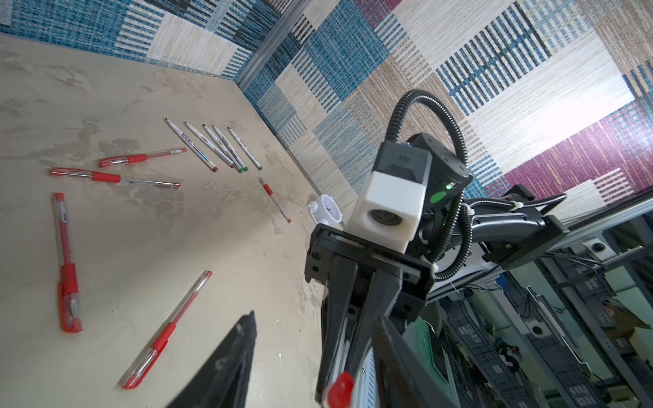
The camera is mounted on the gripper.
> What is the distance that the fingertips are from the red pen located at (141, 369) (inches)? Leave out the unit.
10.5
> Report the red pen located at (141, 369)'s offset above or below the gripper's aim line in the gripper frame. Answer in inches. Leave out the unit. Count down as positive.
6.9
